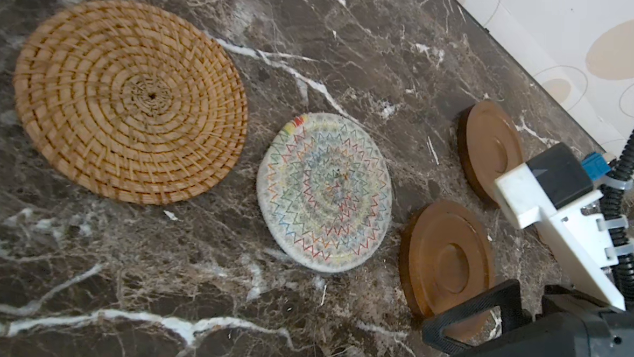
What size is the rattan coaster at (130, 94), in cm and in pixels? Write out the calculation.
Real size ≈ 10.3 cm
Opposite edges: (84, 186), (178, 17)
Size in pixels = sqrt((178 - 84)^2 + (186 - 17)^2) = 193 px
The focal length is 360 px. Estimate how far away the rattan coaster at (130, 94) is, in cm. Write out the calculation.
Distance = focal length * real size / size in pixels = 360 * 10.3 / 193 = 19.2 cm
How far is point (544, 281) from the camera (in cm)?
41.2
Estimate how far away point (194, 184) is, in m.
0.200
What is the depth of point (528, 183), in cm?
20.6
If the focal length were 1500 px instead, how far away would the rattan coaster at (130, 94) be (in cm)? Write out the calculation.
Distance = focal length * real size / size in pixels = 1500 * 10.3 / 193 = 80.1 cm
